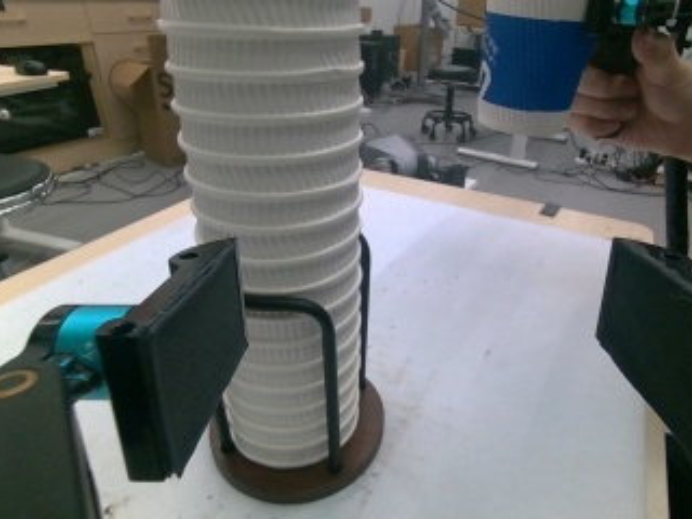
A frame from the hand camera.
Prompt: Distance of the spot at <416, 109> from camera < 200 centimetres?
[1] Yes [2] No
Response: 2

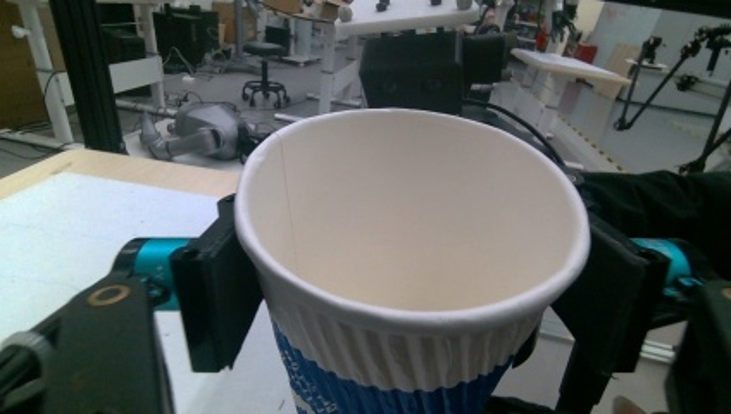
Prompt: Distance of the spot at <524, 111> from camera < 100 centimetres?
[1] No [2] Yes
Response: 1

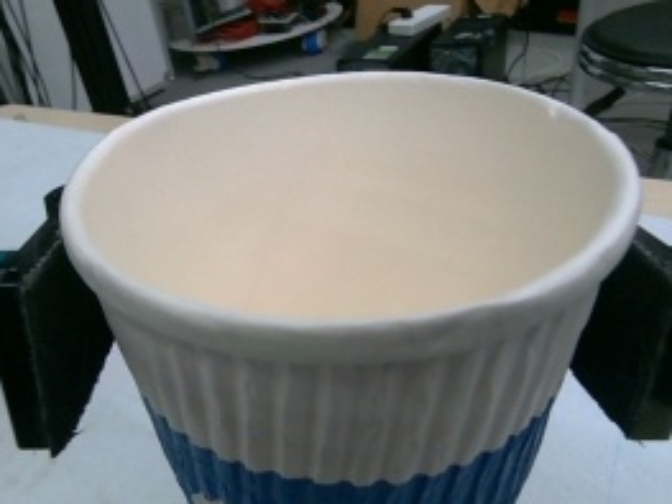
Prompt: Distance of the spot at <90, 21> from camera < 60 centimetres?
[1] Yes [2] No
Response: 2

